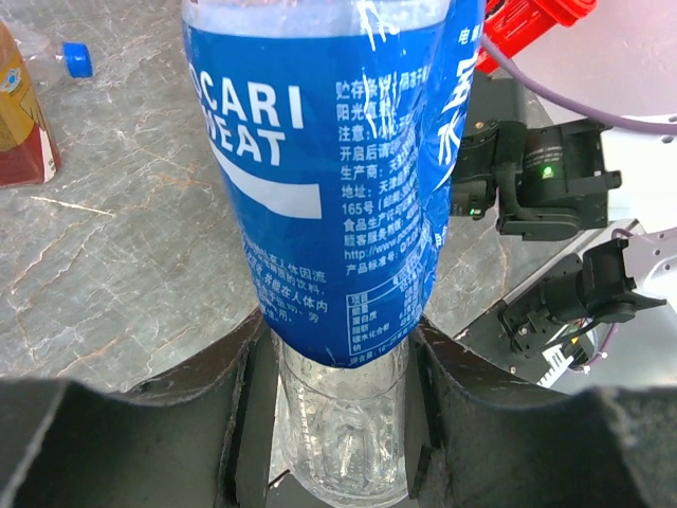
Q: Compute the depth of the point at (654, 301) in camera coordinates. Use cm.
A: approximately 45.3 centimeters
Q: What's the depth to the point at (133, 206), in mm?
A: approximately 401 millimeters
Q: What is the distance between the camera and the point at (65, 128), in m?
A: approximately 0.397 meters
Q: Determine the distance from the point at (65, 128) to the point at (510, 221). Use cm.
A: approximately 41.6 centimeters
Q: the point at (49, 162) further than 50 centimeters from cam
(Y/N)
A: N
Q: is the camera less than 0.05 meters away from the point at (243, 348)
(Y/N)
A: N
